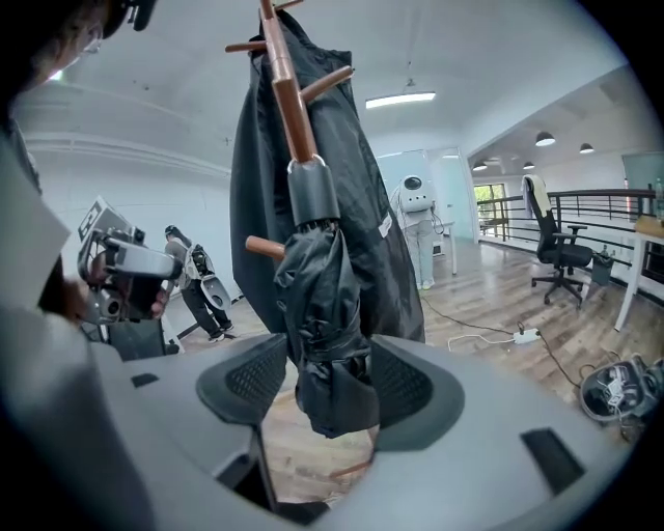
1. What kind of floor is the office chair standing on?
It's standing on a wood-look plank floor.
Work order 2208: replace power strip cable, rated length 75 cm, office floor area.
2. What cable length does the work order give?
The work order gives a cable length of 75 cm.
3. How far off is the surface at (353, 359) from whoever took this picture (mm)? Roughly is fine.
109 mm
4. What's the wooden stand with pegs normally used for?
It's for hanging up coats, bags and similar items.
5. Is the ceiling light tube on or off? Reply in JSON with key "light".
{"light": "on"}
